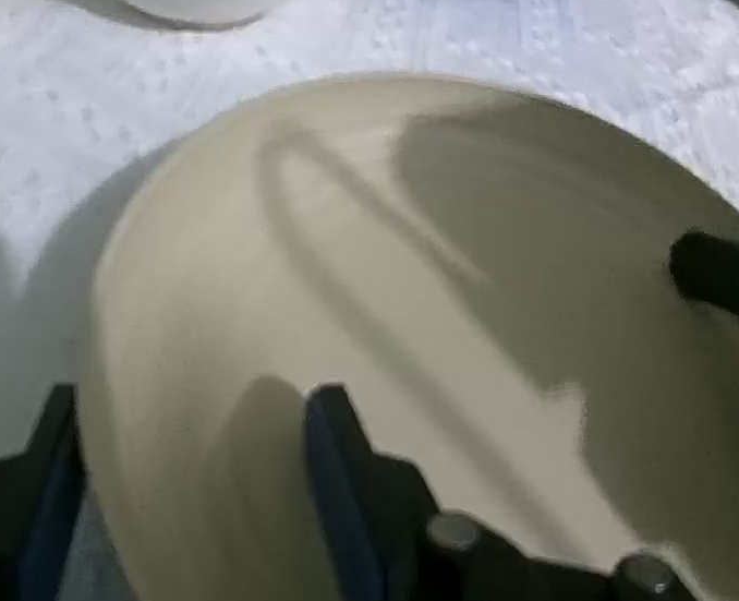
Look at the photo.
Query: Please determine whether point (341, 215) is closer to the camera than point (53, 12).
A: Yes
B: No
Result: A
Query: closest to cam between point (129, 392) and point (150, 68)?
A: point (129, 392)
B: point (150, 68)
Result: A
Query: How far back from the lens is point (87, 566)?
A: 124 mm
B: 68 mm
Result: A
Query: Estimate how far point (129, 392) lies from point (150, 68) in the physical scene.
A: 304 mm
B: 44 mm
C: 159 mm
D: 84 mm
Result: C
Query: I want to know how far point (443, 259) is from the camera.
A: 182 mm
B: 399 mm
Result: A
